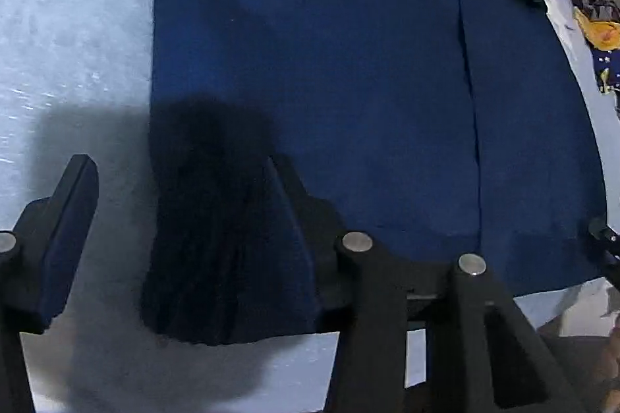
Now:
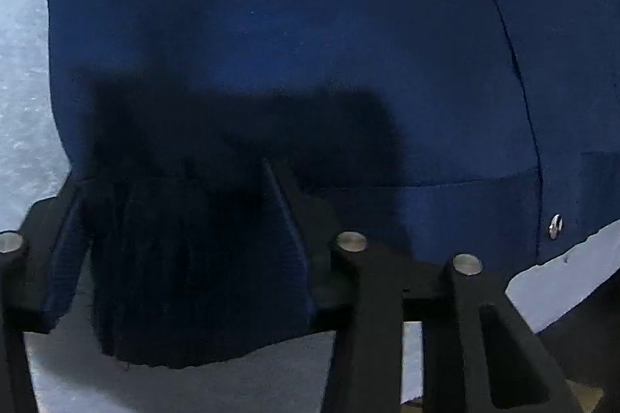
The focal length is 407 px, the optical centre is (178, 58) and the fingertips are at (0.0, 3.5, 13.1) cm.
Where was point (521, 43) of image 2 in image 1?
[484, 130]
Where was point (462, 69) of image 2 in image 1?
[443, 142]
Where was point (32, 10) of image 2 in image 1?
[136, 22]
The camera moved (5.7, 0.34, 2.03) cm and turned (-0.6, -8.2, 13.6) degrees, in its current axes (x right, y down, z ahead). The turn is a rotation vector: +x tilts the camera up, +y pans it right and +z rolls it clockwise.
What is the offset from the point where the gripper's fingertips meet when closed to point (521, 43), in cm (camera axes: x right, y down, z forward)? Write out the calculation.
Match in image 1: (484, 130)
Lens distortion: too large to triangulate
Estimated depth ~ 16.2 cm
Right of the camera ~ 18.6 cm
Down from the camera ~ -0.8 cm
From the fingertips = (right, down, depth) - fingertips = (18.6, -0.8, 16.2) - (0.0, 3.5, 13.1) = (18.6, -4.3, 3.1) cm
Between the fingers? no
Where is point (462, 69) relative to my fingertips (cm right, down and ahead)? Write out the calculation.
Match in image 1: (443, 142)
Lens distortion: too large to triangulate
Estimated depth ~ 14.8 cm
Right of the camera ~ 12.6 cm
Down from the camera ~ 0.5 cm
From the fingertips = (right, down, depth) - fingertips = (12.6, 0.5, 14.8) - (0.0, 3.5, 13.1) = (12.6, -3.0, 1.7) cm
Between the fingers? no
